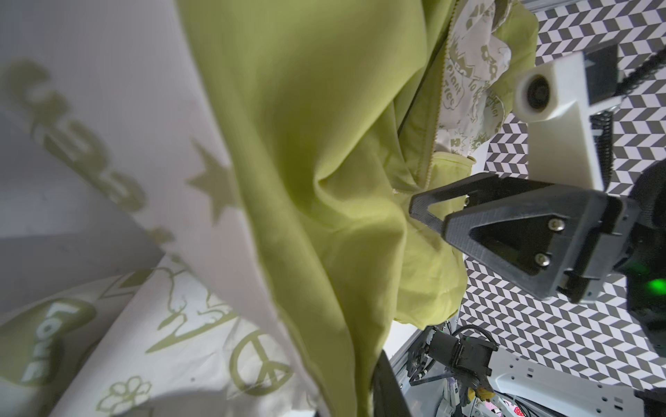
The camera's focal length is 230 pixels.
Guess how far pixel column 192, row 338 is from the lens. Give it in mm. about 98 mm
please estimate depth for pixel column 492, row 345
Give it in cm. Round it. about 44 cm
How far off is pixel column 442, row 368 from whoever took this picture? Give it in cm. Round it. about 52 cm
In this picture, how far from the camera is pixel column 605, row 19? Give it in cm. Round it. about 52 cm
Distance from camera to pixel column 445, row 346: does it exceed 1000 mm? no
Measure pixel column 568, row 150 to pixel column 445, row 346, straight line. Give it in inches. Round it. about 18 in
